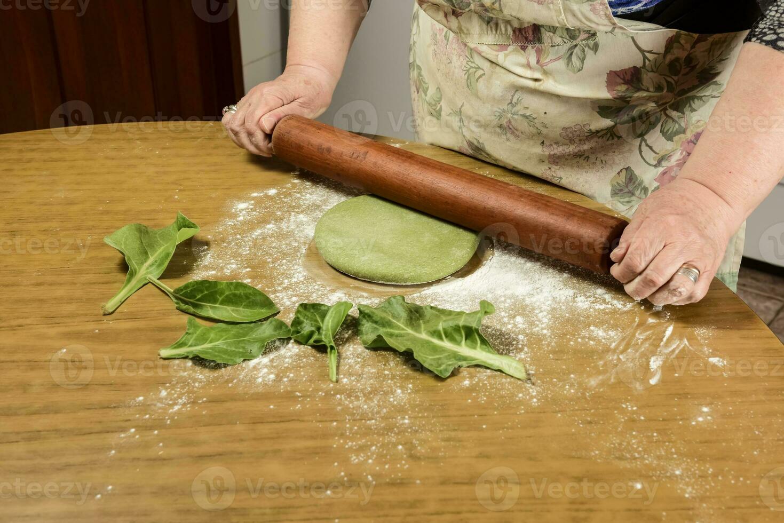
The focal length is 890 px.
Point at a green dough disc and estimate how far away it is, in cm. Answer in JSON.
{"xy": [392, 242], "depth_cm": 93.6}
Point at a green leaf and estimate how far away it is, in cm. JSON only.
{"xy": [434, 337], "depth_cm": 79.3}
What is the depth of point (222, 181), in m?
1.062
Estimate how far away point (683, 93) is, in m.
0.999
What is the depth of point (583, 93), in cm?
101.2
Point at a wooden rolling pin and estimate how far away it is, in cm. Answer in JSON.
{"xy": [451, 191], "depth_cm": 93.5}
